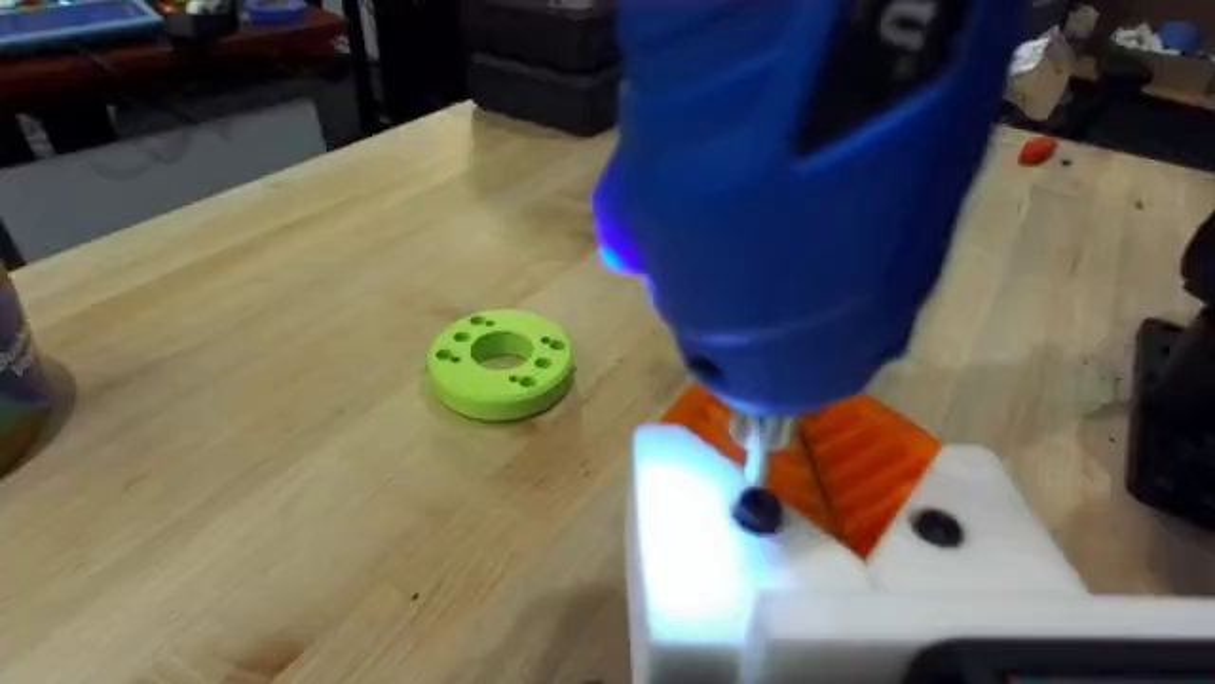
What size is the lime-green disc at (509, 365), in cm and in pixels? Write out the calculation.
True size ~ 8.6 cm
Opposite edges: (428, 365), (572, 365)
Size in the image = 572 - 428 = 144 px
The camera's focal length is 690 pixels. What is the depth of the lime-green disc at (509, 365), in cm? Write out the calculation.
Distance = focal length * true size / size in the image = 690 * 8.6 / 144 = 41.2 cm
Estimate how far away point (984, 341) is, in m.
0.490
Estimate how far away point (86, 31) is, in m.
1.183
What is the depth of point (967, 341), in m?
0.489
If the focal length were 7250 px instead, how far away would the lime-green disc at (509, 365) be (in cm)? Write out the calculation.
Distance = focal length * true size / size in the image = 7250 * 8.6 / 144 = 433.0 cm
